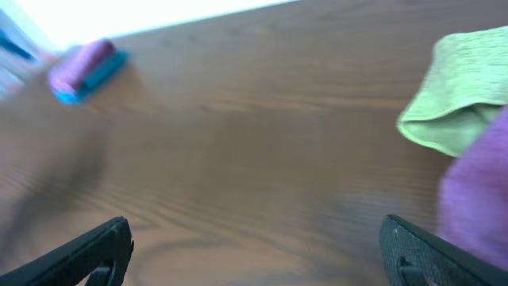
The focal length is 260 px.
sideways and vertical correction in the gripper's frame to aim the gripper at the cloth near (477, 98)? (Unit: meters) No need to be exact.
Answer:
right: 0.17 m and up: 0.02 m
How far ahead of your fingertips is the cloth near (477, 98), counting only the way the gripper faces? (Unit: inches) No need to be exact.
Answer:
5 in
